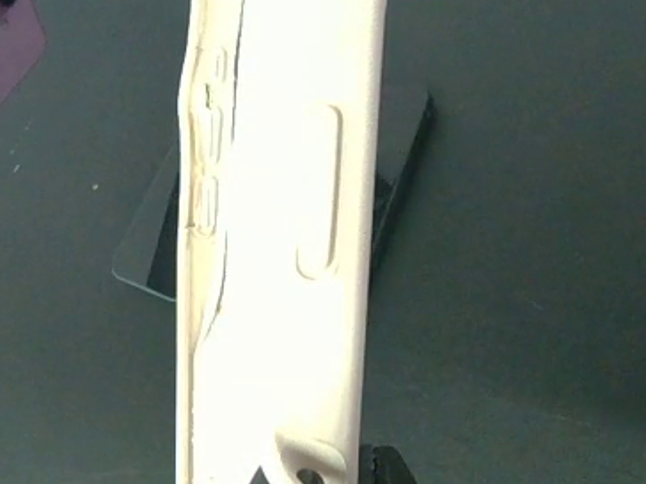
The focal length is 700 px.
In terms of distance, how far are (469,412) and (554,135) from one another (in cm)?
12.3

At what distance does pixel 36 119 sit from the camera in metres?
0.51

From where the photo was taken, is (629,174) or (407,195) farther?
(407,195)

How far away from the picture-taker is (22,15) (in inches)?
14.20

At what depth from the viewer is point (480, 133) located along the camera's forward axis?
12.45 inches

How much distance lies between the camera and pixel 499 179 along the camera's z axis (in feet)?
0.99

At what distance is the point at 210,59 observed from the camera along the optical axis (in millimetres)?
128

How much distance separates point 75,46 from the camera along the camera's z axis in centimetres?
52.8

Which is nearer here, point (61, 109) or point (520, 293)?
point (520, 293)

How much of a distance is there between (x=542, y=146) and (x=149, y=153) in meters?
0.24

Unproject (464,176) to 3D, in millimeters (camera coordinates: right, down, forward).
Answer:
(63, -29, 311)

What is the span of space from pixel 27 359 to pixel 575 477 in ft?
1.00

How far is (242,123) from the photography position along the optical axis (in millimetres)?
119

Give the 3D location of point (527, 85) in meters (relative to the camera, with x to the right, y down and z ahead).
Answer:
(0.092, -0.070, 0.315)

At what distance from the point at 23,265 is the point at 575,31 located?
34.8 centimetres

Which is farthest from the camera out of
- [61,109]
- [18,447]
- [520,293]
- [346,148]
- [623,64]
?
[61,109]

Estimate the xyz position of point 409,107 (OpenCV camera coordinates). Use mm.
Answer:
(41, -64, 333)

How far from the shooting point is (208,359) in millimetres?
132

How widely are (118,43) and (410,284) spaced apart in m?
0.32

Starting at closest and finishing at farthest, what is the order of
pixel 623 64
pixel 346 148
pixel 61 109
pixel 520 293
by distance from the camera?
pixel 346 148
pixel 520 293
pixel 623 64
pixel 61 109

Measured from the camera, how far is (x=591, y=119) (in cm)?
29.3

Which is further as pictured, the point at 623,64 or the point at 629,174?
the point at 623,64

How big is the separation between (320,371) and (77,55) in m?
0.51
